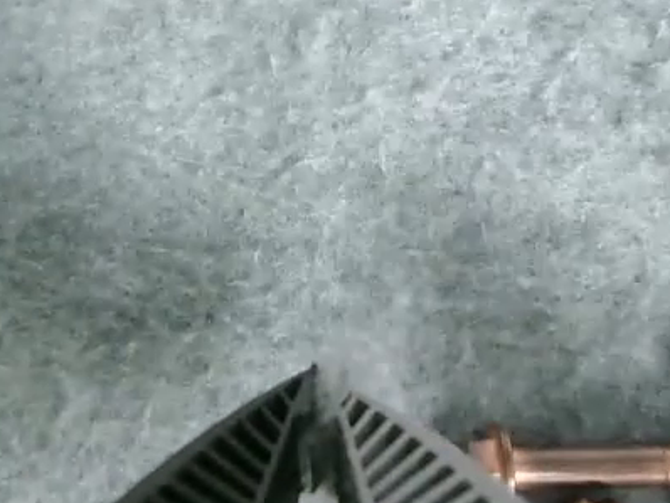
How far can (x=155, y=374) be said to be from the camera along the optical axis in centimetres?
18.5

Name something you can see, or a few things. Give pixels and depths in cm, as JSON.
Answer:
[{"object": "grey carpeted table", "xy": [143, 130], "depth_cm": 19.9}, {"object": "copper-coloured flanged bolt", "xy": [630, 465], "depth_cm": 17.1}]

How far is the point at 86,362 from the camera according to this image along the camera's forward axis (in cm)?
18.7

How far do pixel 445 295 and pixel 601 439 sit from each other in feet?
0.164

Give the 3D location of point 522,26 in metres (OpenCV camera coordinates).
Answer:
(0.049, -0.059, 0.200)

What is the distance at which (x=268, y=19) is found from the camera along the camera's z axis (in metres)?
0.204

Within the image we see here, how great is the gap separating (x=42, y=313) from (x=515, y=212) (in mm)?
121

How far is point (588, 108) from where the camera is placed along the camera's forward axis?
0.195 metres

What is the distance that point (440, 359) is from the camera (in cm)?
18.3

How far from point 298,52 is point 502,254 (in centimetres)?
7.5

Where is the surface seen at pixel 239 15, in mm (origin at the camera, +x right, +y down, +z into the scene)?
(-25, -62, 205)

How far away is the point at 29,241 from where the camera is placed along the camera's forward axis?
0.638 ft

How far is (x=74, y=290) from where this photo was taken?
19.1cm

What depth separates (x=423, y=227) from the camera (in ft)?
0.623

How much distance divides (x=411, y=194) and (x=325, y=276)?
30 millimetres
